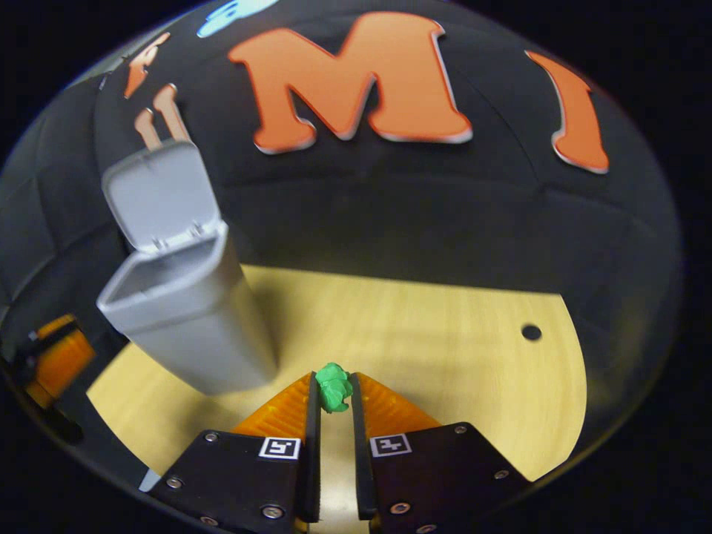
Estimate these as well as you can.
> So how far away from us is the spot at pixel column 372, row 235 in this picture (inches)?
21.8 inches.
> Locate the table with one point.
column 443, row 348
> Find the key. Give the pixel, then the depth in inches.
Not in the image.
